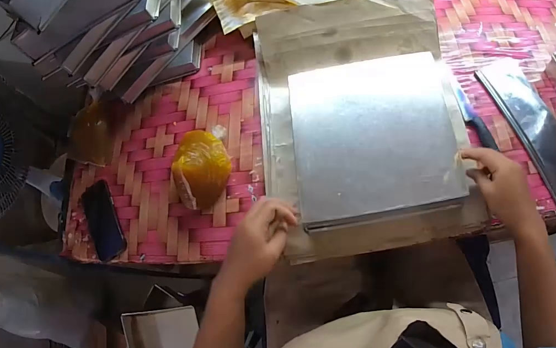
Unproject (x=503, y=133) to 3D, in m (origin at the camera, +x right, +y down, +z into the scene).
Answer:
(0.348, -0.061, 0.437)

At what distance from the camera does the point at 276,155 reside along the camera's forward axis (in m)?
0.519

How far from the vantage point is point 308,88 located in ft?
1.589

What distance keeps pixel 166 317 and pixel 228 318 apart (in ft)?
1.667

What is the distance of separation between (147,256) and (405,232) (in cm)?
41.8

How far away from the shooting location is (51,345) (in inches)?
43.51

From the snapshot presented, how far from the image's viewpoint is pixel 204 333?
38.7 centimetres

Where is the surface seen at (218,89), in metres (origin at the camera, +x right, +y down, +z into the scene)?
(-0.110, -0.152, 0.599)

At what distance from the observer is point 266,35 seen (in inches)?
20.68

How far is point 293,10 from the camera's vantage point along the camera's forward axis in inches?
20.20

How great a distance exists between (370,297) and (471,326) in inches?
10.76

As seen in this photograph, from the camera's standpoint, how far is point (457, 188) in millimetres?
389

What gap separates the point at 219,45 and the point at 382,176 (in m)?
0.410

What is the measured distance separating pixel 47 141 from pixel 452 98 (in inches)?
56.51

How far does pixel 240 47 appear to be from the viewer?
23.92 inches

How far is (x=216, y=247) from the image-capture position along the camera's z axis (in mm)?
507

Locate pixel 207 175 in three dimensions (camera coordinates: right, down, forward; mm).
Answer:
(-104, 2, 490)
